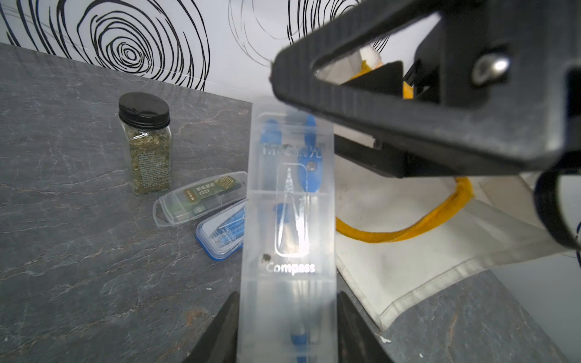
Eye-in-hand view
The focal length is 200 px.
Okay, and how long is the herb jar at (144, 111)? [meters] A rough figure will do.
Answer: 0.11 meters
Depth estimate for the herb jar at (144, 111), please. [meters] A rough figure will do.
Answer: 0.19 meters
